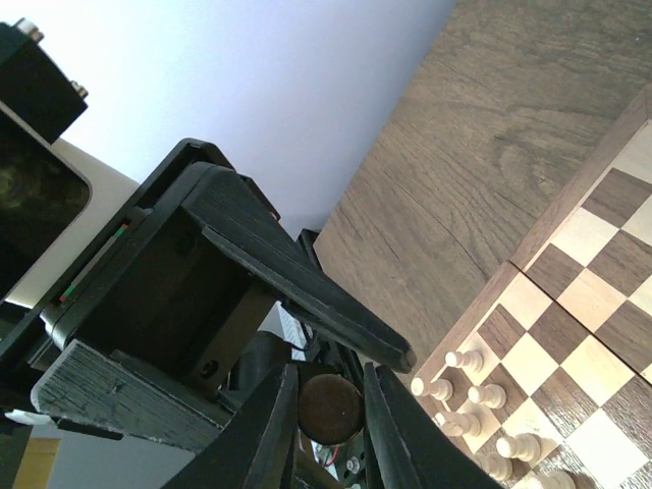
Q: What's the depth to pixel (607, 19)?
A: about 12.3 inches
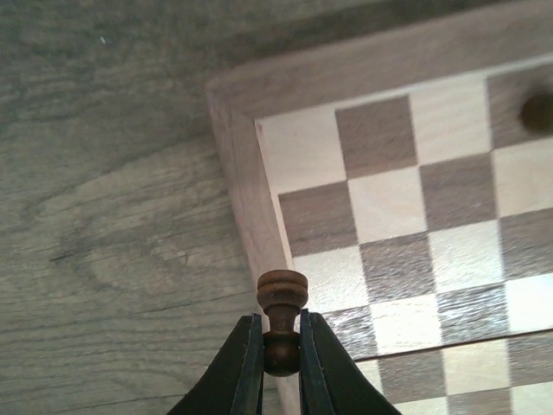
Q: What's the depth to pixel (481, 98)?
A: about 5.4 inches
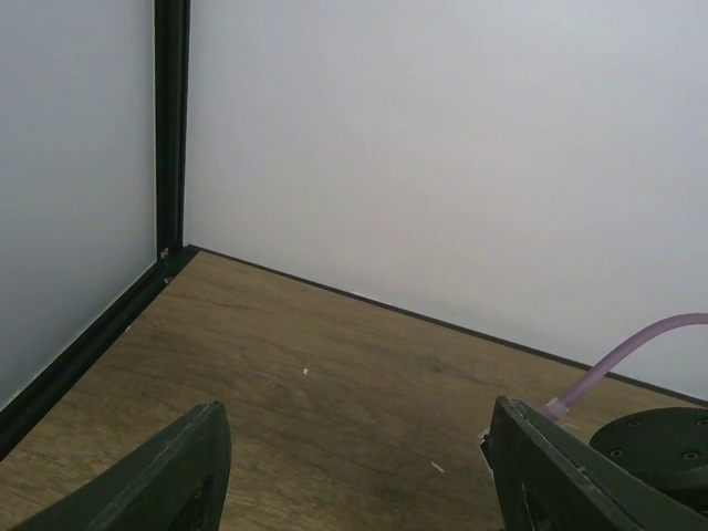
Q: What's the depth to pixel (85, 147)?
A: about 17.6 inches
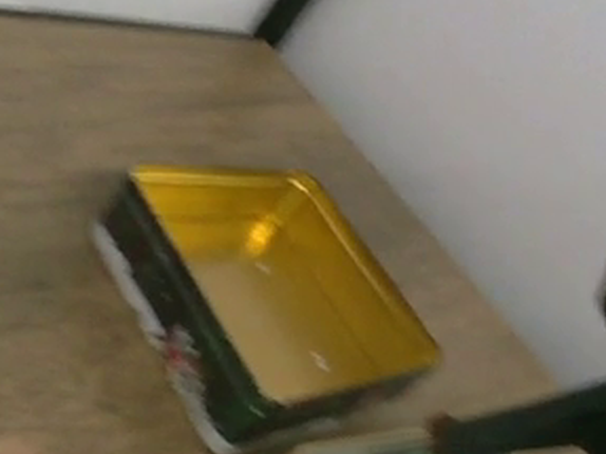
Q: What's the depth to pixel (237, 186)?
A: about 22.0 inches
